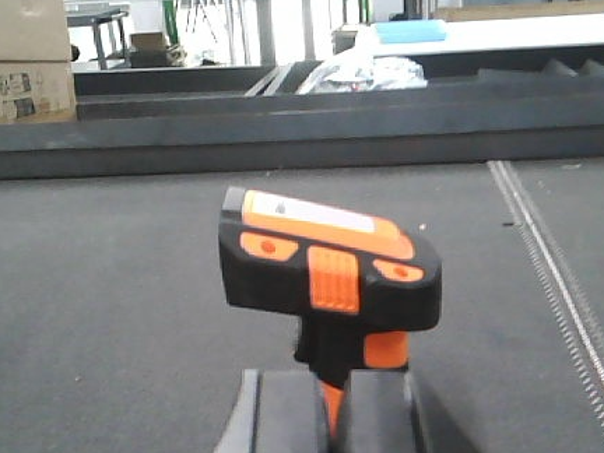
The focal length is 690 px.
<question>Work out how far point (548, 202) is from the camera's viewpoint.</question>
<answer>The depth is 762 millimetres.</answer>
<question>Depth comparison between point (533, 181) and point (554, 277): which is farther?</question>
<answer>It's point (533, 181).</answer>
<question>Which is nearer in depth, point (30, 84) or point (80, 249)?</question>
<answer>Point (80, 249) sits closer.</answer>
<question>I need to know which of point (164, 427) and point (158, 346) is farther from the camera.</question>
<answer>Point (158, 346) is further.</answer>
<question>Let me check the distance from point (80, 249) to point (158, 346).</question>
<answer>Close to 237 millimetres.</answer>
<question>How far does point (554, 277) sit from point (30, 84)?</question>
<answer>Close to 839 millimetres.</answer>
